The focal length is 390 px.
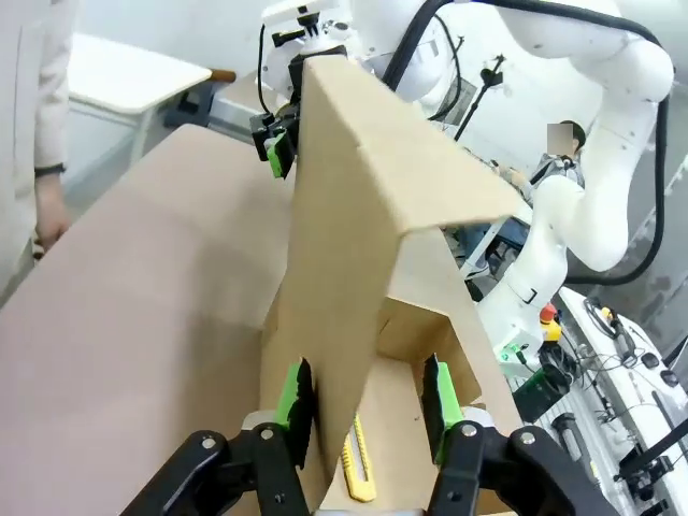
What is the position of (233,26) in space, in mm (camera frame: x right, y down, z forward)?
(-801, -1720, 2382)

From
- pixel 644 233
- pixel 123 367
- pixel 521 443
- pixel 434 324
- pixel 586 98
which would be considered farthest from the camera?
pixel 586 98

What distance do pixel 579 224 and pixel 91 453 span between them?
2.501 ft

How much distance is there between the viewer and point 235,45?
2.472 m

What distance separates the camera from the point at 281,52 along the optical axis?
0.352 meters

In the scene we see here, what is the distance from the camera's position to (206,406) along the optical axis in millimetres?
294

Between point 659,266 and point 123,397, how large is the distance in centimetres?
318.4

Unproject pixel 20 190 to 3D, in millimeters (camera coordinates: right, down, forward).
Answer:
(-341, -77, 304)

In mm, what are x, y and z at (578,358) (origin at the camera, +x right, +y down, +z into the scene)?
(617, 249, 877)

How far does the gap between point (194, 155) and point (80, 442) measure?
508 mm

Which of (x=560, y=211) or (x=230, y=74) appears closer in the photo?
(x=560, y=211)

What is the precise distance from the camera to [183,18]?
7.242 feet

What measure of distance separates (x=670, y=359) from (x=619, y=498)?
0.767 m

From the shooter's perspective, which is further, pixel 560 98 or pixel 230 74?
pixel 560 98

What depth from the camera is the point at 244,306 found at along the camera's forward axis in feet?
1.330

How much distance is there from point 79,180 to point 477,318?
2130 millimetres

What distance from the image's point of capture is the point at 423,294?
0.591 m

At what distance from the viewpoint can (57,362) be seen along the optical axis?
0.250 metres

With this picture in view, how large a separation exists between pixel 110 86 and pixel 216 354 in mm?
734

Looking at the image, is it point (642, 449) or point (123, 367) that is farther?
point (642, 449)

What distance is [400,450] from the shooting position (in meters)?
0.338

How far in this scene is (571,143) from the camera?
1830mm

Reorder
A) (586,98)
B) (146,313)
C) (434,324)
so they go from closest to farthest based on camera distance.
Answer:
(146,313) < (434,324) < (586,98)
